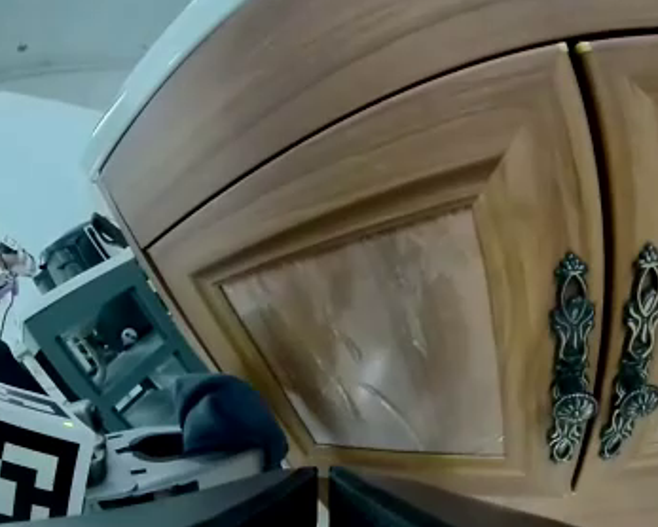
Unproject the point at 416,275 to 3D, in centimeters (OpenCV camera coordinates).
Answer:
(4.4, 0.5, 14.2)

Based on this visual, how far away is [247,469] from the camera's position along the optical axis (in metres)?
0.16

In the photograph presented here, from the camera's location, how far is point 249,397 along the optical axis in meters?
0.19

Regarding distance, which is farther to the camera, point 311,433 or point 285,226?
point 311,433

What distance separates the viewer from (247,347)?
213 millimetres

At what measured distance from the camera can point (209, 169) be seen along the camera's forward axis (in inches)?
6.04

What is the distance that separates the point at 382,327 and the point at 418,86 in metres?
0.12

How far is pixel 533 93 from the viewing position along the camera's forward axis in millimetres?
87

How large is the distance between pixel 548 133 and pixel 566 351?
96 mm

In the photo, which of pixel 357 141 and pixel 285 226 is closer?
pixel 357 141

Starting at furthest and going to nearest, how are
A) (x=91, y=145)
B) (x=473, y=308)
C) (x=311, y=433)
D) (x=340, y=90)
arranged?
(x=311, y=433)
(x=91, y=145)
(x=473, y=308)
(x=340, y=90)

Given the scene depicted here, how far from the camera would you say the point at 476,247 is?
124 millimetres

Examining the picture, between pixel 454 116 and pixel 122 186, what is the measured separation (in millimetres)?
212

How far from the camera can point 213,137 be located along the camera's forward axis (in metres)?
0.14

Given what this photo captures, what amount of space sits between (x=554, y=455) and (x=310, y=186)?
0.22 meters

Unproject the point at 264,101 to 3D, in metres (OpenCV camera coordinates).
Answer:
(-0.029, -0.075, 0.128)

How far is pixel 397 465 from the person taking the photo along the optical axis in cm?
19.9

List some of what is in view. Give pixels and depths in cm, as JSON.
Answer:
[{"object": "doors", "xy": [473, 302], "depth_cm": 13.4}]
